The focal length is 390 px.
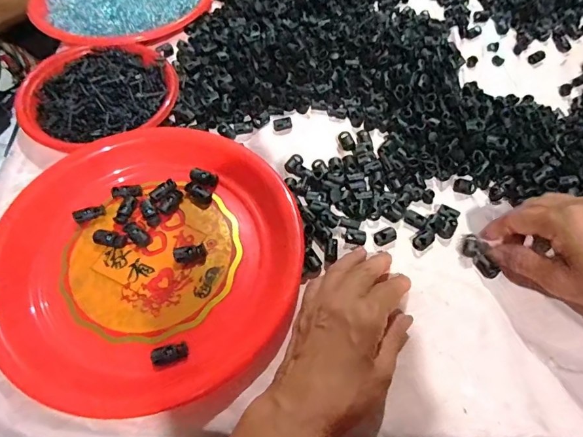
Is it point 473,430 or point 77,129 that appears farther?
point 77,129

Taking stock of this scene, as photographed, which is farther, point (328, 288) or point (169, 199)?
point (169, 199)

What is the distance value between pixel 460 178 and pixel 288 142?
0.181 meters

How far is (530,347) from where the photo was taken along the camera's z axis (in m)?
0.312

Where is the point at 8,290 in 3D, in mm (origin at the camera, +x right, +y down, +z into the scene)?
(-228, 58, 322)

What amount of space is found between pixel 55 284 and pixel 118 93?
211 mm

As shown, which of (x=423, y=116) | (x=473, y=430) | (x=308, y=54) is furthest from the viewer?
(x=308, y=54)

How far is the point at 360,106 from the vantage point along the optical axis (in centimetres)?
44.4

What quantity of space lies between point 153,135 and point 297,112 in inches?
6.11

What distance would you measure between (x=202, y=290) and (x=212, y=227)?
6.3cm

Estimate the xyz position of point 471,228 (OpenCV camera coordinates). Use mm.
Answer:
(172, 10, 369)

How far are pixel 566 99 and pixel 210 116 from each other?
0.408m

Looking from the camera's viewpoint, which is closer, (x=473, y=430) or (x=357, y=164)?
(x=473, y=430)

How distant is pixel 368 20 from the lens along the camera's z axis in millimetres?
500

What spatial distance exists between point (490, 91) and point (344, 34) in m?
0.186

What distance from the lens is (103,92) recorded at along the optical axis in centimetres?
42.6

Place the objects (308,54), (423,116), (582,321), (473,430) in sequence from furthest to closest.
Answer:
1. (308,54)
2. (423,116)
3. (582,321)
4. (473,430)

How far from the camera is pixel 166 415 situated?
0.954 ft

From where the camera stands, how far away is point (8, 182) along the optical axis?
40.5 centimetres

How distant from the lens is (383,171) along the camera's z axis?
0.396m

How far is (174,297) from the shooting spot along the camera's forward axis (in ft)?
1.098

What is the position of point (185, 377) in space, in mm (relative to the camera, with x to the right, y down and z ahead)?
(-82, 124, 305)

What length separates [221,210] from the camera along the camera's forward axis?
38.1 centimetres
